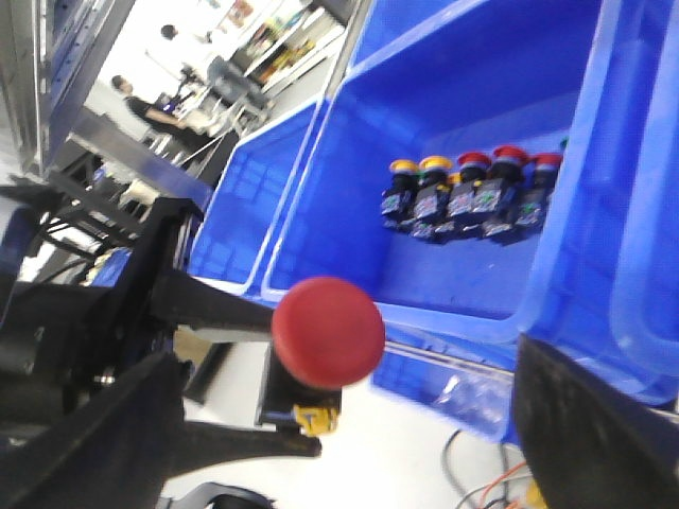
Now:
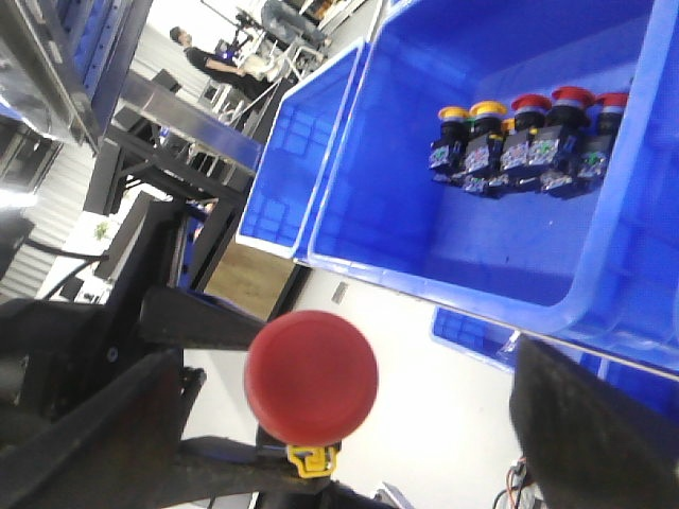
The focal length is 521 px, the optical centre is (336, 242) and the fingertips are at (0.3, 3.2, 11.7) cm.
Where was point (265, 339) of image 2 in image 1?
[293, 298]
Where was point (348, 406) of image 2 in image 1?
[362, 355]
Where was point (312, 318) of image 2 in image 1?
[331, 284]
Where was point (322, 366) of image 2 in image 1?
[341, 322]
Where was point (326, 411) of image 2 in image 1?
[344, 358]
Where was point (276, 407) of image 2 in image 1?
[303, 353]
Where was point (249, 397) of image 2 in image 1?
[277, 346]
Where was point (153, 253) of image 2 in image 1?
[158, 244]
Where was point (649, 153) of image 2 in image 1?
[584, 193]
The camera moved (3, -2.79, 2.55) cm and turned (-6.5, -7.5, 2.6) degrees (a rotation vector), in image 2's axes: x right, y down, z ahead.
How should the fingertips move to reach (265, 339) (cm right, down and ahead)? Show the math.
Same point in image 1: (293, 298)
Lens distortion: small
Without the rotation = (293, 298) rotated by (6.5, 7.5, -2.6) degrees = (363, 239)
Parallax in y = 239 - 339 = -100 px
Pixels from centre = 239 - 242 = -3 px
Depth = (focal length * move down - pixels from centre * move ahead) / parallax = (521 * (-2.79) - (-3) * 2.55) / (-100) = (-1453.59 - (-7.65)) / (-100) = -1445.94 / (-100) = 14.5 cm
Right of the camera = (x - centre x) * depth / focal length = (265 - 336) * 14.5 / 521 = -2.0 cm
Down from the camera = (y - centre y) * depth / focal length = (339 - 242) * 14.5 / 521 = 2.7 cm
Offset = (right, down, depth) - fingertips = (-2.0, 2.7, 14.5) - (0.3, 3.2, 11.7) = (-2.3, -0.5, 2.8) cm
Is that point where the fingertips would close? no
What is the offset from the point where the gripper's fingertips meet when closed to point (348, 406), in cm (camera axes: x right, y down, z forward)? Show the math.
Same point in image 1: (362, 355)
Lens distortion: small
Without the rotation = (362, 355) rotated by (6.5, 7.5, -2.6) degrees = (434, 293)
Parallax in y = 293 - 406 = -113 px
Pixels from centre = 293 - 242 = 51 px
Depth = (focal length * move down - pixels from centre * move ahead) / parallax = (521 * (-2.79) - 51 * 2.55) / (-113) = (-1453.59 - 130.05) / (-113) = -1583.64 / (-113) = 14.0 cm
Right of the camera = (x - centre x) * depth / focal length = (348 - 336) * 14.0 / 521 = 0.3 cm
Down from the camera = (y - centre y) * depth / focal length = (406 - 242) * 14.0 / 521 = 4.4 cm
Offset = (right, down, depth) - fingertips = (0.3, 4.4, 14.0) - (0.3, 3.2, 11.7) = (0.0, 1.2, 2.3) cm
Is that point where the fingertips would close? no
